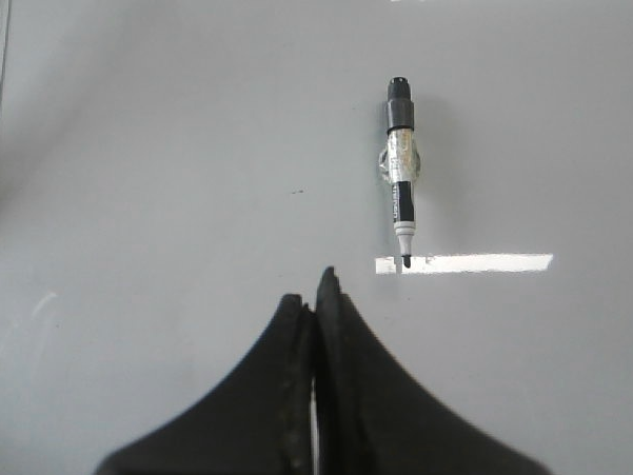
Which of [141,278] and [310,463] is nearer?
[310,463]

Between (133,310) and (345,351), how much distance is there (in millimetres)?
311

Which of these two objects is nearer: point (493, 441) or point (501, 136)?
point (493, 441)

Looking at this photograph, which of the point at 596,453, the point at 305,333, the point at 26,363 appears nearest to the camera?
the point at 305,333

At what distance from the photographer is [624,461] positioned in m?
0.340

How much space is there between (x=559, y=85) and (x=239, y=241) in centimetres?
26.1

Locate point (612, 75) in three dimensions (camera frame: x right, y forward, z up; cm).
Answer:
(21.6, 37.5, 11.9)

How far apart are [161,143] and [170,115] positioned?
2.3 cm

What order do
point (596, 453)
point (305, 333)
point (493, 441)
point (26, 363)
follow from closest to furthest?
1. point (493, 441)
2. point (305, 333)
3. point (596, 453)
4. point (26, 363)

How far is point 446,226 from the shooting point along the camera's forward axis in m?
0.367

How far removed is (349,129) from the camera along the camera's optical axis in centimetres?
38.2

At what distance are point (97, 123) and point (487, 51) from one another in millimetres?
301

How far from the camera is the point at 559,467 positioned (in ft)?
1.120

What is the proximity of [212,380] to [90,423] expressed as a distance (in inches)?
3.45

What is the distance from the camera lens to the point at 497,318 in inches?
14.00

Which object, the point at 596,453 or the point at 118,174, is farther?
the point at 118,174

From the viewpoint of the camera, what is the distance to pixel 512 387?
13.75 inches

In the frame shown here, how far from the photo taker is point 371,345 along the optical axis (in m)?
0.097

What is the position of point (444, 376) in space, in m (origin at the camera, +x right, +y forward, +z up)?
(0.086, 0.353, -0.093)

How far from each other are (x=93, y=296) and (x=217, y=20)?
23.0 cm

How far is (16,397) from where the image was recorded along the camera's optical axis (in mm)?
368

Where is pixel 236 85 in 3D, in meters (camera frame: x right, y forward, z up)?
(-0.062, 0.393, 0.117)

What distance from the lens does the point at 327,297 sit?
122 mm
